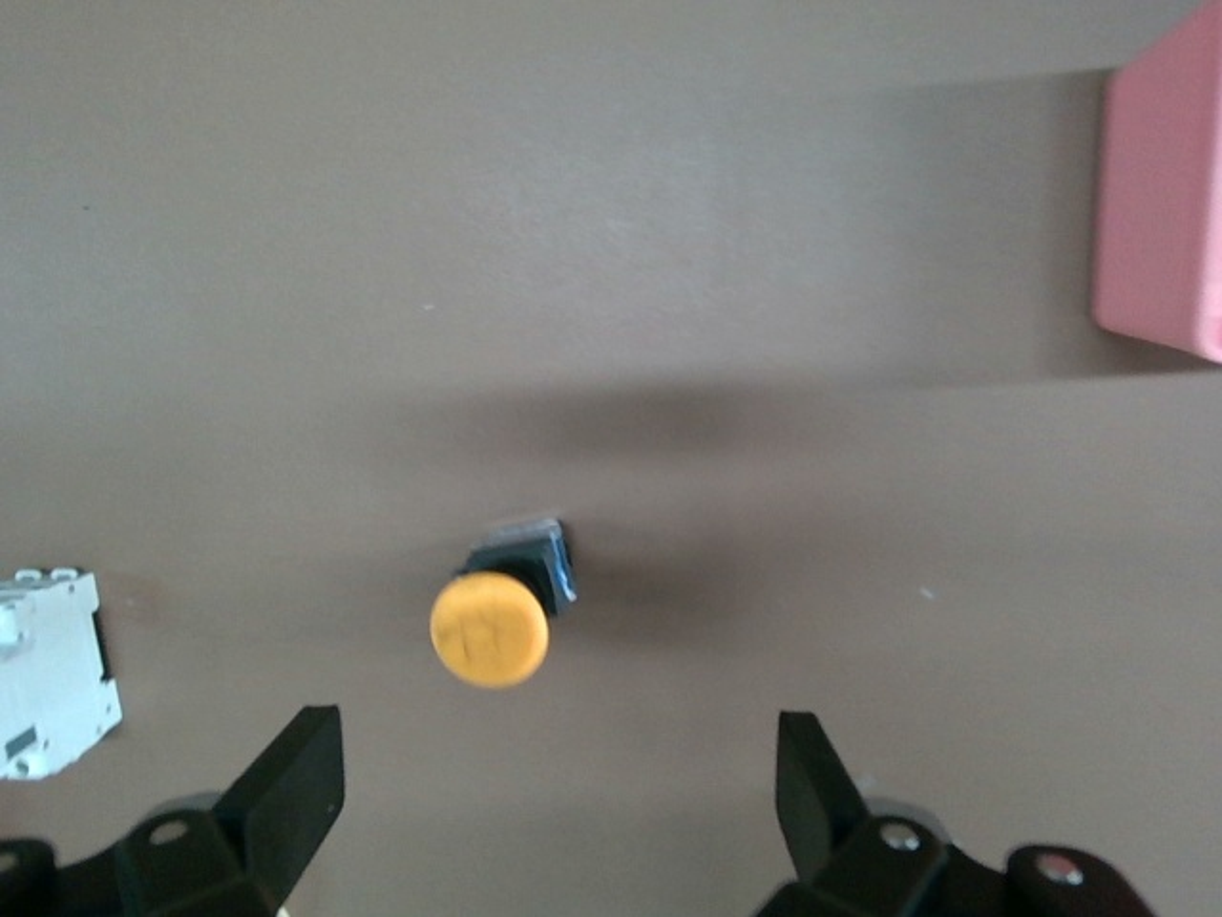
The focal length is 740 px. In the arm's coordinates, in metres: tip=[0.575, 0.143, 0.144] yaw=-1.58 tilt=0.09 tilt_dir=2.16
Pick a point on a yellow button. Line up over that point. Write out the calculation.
Yellow button: pixel (489, 621)
Spot straight below the gripper: (613, 542)
Error right in the image ≈ -0.035 m
Error up in the image ≈ -0.004 m
Image right, in the arm's axes = (cos(yaw), sin(yaw)) = (cos(-1.58), sin(-1.58)) = (-0.009, -1.000)
Image up, in the arm's axes = (-sin(yaw), cos(yaw)) = (1.000, -0.009)
Move = error right · image right + error up · image up = -0.035 · (-0.009, -1.000) + (-0.004) · (1.000, -0.009) = (-0.004, 0.035) m
Goal = tip + move = (0.575, 0.143) + (-0.004, 0.035) = (0.571, 0.178) m
Length of the move = √((-0.004)² + 0.035²) = 0.035 m
Already lined up (within 0.02 m)? 0.035 ≥ 0.02, so no
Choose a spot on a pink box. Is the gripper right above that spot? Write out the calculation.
Pink box: pixel (1159, 191)
Spot straight below the gripper: (613, 542)
Error right in the image ≈ 0.183 m
Error up in the image ≈ 0.131 m
Image right, in the arm's axes = (cos(yaw), sin(yaw)) = (cos(-1.58), sin(-1.58)) = (-0.009, -1.000)
Image up, in the arm's axes = (-sin(yaw), cos(yaw)) = (1.000, -0.009)
Move = error right · image right + error up · image up = 0.183 · (-0.009, -1.000) + 0.131 · (1.000, -0.009) = (0.129, -0.184) m
Goal = tip + move = (0.575, 0.143) + (0.129, -0.184) = (0.704, -0.041) m
Length of the move = √(0.129² + (-0.184)²) = 0.225 m
Lined up (within 0.02 m)? 0.225 ≥ 0.02, so no
